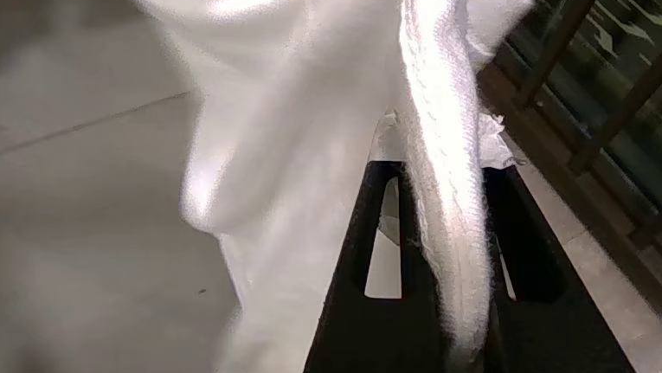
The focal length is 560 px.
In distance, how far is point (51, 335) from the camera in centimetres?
88.6

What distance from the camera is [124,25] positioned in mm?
1244

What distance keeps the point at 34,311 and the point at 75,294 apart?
6.0 cm

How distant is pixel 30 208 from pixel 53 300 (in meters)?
0.18

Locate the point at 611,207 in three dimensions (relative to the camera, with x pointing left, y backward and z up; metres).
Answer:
(-0.375, -0.718, -0.029)

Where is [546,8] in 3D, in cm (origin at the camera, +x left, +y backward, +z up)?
(-30.8, -76.0, 25.4)

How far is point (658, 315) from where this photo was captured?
668 millimetres

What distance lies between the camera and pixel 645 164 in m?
0.70

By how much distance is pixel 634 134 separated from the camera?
2.293 ft

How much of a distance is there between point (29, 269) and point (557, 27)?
2.894 feet

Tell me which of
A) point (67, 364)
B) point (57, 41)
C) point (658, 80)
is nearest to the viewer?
point (658, 80)

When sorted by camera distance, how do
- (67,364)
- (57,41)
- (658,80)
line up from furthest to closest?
(57,41) → (67,364) → (658,80)

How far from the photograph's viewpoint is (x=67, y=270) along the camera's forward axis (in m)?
0.94

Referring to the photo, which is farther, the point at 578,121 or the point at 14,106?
the point at 14,106

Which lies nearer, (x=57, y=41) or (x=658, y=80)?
(x=658, y=80)

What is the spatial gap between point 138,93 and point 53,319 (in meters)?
0.46

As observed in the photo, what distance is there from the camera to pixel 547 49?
0.76 metres

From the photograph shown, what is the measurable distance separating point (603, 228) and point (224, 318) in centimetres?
58.2

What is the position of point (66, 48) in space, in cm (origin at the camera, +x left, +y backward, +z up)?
(54.6, -120.2, 28.9)

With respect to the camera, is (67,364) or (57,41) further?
(57,41)

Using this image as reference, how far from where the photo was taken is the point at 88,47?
47.55 inches

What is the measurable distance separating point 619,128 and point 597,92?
80mm

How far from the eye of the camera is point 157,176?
3.419 feet
